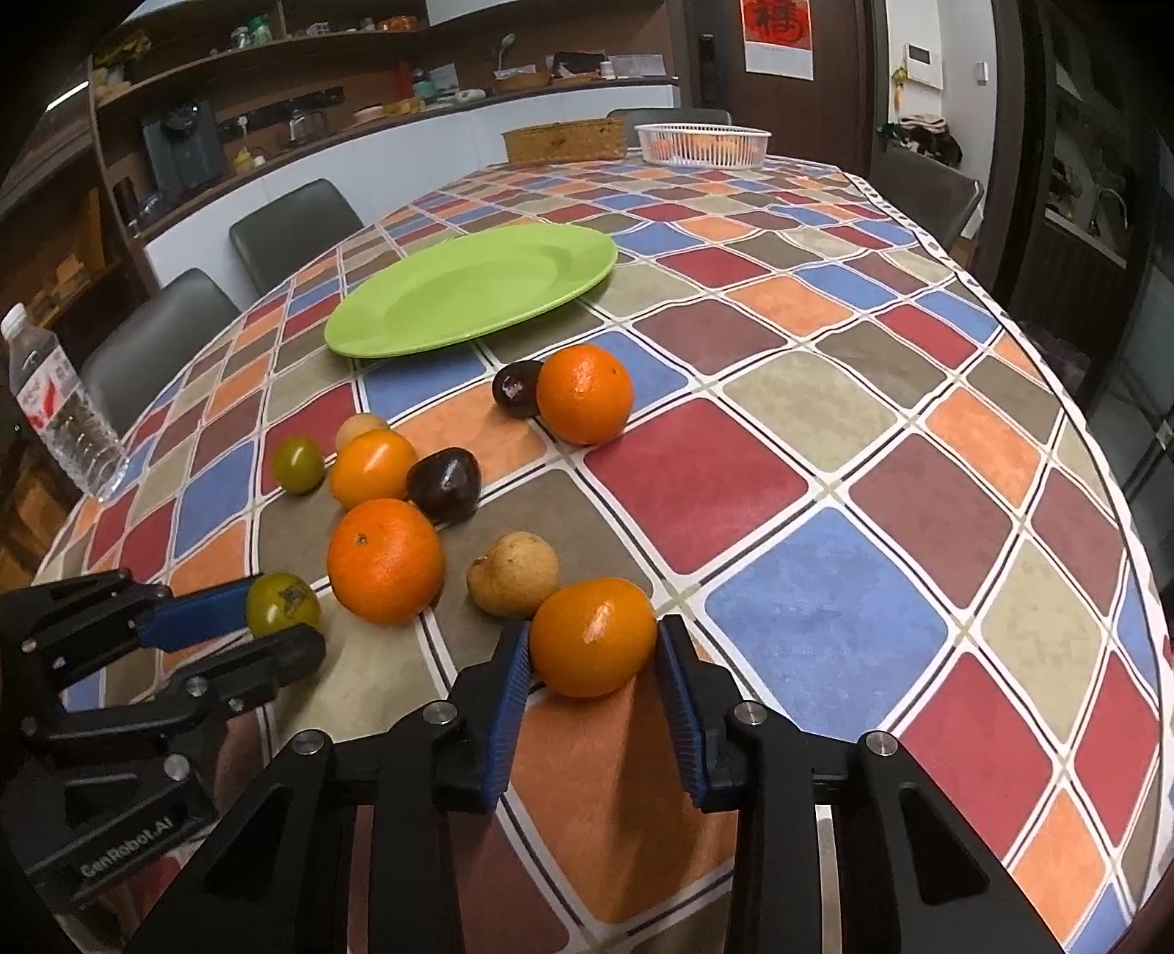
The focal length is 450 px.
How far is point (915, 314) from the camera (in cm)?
24.8
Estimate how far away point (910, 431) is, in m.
0.175
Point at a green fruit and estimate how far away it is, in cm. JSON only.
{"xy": [279, 601], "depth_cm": 11.8}
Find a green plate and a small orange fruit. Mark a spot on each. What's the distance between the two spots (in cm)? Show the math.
Green plate: pixel (470, 286), depth ≈ 30.5 cm
Small orange fruit: pixel (585, 385), depth ≈ 16.2 cm
Difference in the image plane ≈ 15.1 cm
Depth difference = 30.5 - 16.2 = 14.3 cm
Total distance = √(difference in the image plane² + depth difference²) = √(15.1² + 14.3²) = 20.8 cm
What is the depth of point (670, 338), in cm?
23.4
